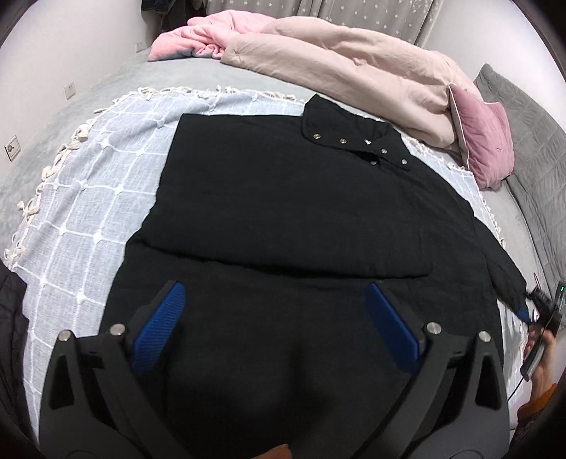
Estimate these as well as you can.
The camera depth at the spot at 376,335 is 0.167 m.
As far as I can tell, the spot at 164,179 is 0.202 m from the camera.
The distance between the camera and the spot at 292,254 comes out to 0.194 m.
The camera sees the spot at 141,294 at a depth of 0.144 m.
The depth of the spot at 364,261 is 0.206 m.
